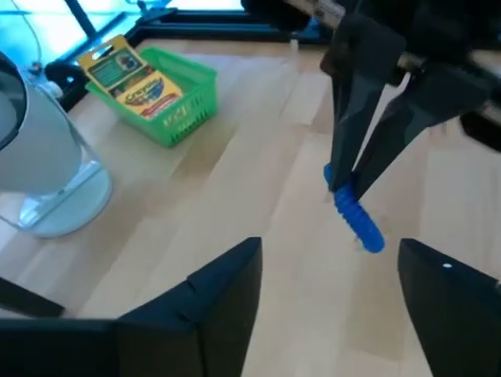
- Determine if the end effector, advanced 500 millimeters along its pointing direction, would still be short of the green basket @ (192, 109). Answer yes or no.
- no
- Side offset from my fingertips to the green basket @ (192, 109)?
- left: 146 millimeters
